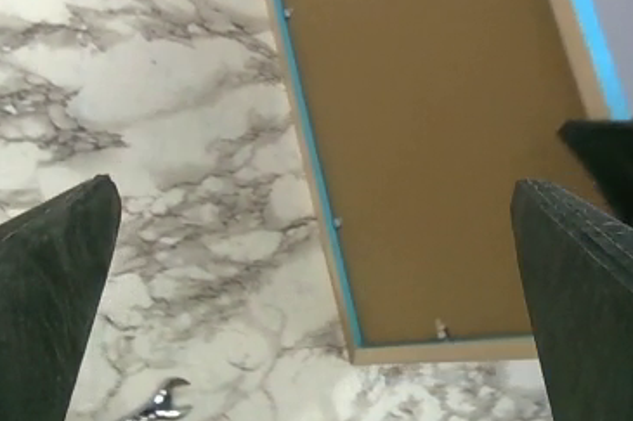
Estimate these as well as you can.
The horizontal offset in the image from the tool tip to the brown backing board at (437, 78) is 73 mm to the right.
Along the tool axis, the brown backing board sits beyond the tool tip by 264 mm.
